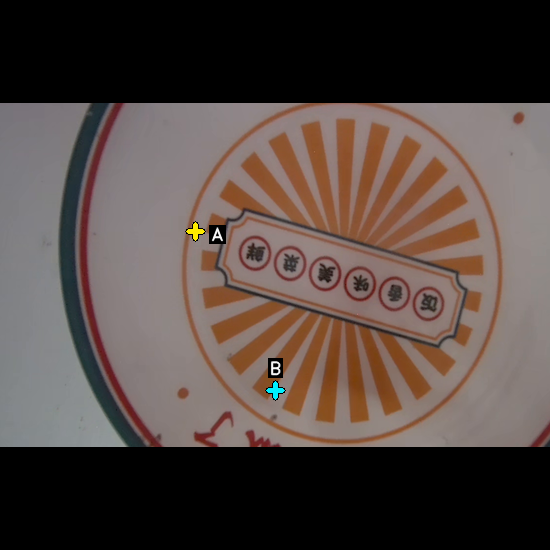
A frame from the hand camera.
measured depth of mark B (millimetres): 118
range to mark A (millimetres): 126
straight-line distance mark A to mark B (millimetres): 60
